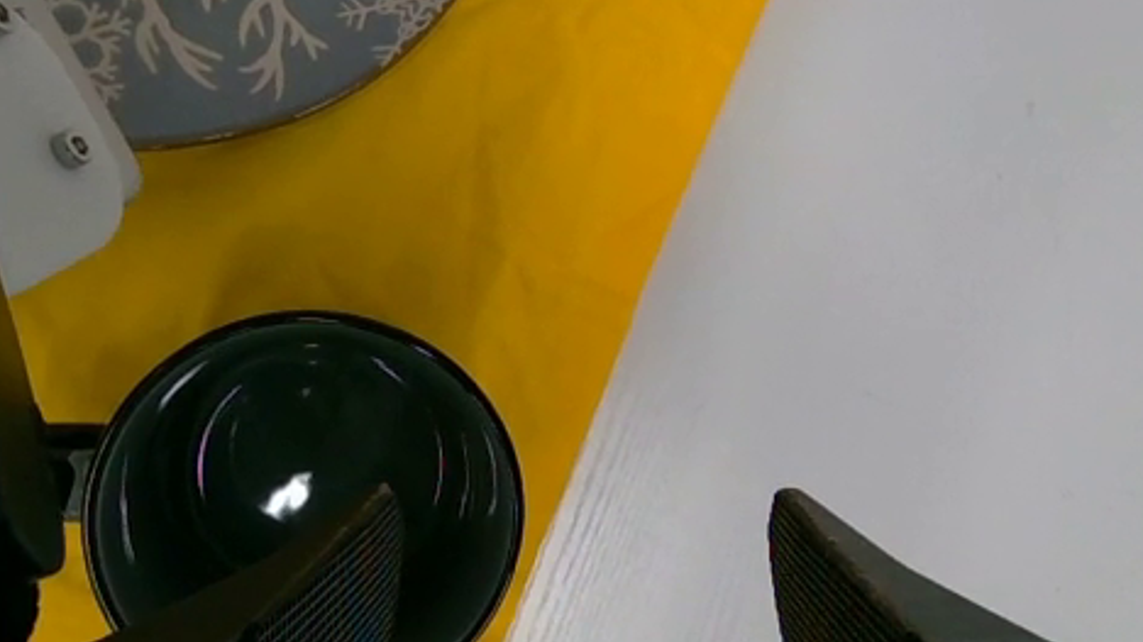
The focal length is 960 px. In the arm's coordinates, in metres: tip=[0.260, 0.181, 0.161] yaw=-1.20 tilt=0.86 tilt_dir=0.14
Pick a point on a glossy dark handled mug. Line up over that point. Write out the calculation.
Glossy dark handled mug: pixel (269, 425)
Where the gripper would land: (508, 454)
Error right in the image ≈ -0.055 m
Error up in the image ≈ 0.001 m
Image right, in the arm's axes = (cos(yaw), sin(yaw)) = (cos(-1.20), sin(-1.20)) = (0.362, -0.932)
Image up, in the arm's axes = (-sin(yaw), cos(yaw)) = (0.932, 0.362)
Move = error right * image right + error up * image up = -0.055 * (0.362, -0.932) + 0.001 * (0.932, 0.362) = (-0.019, 0.052) m
Target = tip + move = (0.260, 0.181) + (-0.019, 0.052) = (0.241, 0.233) m
Length of the move = sqrt((-0.019)^2 + 0.052^2) = 0.055 m
Lined up to begin with (within 0.02 m)? 0.055 >= 0.02, so no
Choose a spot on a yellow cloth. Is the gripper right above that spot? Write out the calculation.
Yellow cloth: pixel (482, 203)
Where the gripper would land: (508, 454)
Error right in the image ≈ 0.005 m (as if seen from straight overhead; perspective puts the point's pixel left of the landing spot)
Error up in the image ≈ 0.067 m
Image right, in the arm's axes = (cos(yaw), sin(yaw)) = (cos(-1.20), sin(-1.20)) = (0.362, -0.932)
Image up, in the arm's axes = (-sin(yaw), cos(yaw)) = (0.932, 0.362)
Move = error right * image right + error up * image up = 0.005 * (0.362, -0.932) + 0.067 * (0.932, 0.362) = (0.064, 0.020) m
Target = tip + move = (0.260, 0.181) + (0.064, 0.020) = (0.324, 0.201) m
Length of the move = sqrt(0.064^2 + 0.020^2) = 0.067 m
Lined up (within 0.02 m)? 0.067 >= 0.02, so no
